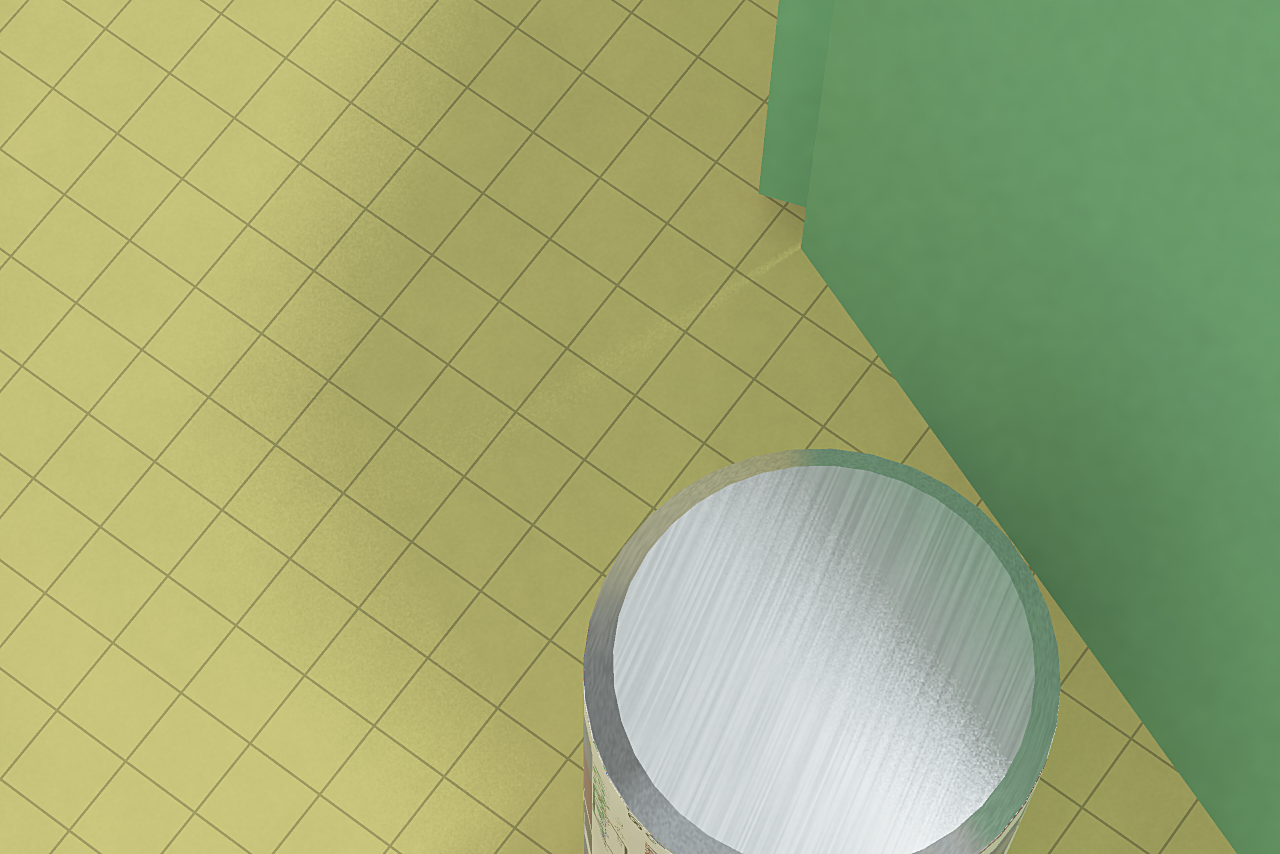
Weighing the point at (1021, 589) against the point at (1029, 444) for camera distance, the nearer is the point at (1021, 589).
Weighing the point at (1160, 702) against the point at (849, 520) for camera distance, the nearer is the point at (849, 520).
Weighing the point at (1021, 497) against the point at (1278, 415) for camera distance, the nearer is the point at (1278, 415).
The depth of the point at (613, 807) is 52.0 centimeters.
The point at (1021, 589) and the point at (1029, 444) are 9.4 centimeters apart.
